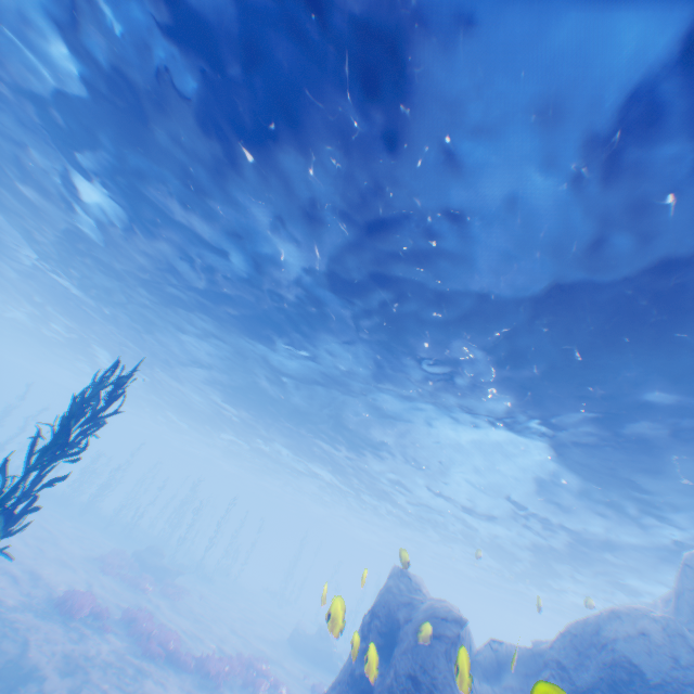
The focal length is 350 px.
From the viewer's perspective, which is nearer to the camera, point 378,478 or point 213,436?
point 378,478

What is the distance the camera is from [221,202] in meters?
9.98

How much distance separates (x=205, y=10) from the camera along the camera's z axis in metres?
6.26

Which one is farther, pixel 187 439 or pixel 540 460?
pixel 187 439

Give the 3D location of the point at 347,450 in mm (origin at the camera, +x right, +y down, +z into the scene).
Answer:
(38, 7260, 24328)

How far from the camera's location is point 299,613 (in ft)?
145

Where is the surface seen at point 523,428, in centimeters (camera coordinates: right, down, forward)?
(653, 303, 1285)

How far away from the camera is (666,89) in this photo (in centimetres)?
472

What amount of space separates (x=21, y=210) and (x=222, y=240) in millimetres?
11897

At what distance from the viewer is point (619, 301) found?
7.39 metres

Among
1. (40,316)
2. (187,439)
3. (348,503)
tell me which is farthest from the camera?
(187,439)

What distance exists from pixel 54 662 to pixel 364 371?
14.3 meters

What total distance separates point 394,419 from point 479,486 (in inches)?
277

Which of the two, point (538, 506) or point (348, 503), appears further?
point (348, 503)

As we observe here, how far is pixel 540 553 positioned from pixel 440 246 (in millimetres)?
26529

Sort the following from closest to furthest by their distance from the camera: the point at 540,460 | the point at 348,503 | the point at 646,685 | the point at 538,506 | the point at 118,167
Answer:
the point at 646,685
the point at 118,167
the point at 540,460
the point at 538,506
the point at 348,503

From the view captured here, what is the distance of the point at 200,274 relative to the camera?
13688 millimetres

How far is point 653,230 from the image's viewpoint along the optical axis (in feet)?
20.0

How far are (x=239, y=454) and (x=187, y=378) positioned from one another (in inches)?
920

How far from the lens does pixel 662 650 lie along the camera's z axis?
834 centimetres

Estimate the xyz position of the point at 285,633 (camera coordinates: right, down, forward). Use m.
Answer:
(-5.35, 25.03, 30.28)

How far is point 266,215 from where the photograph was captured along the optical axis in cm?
966

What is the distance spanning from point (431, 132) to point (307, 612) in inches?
2319
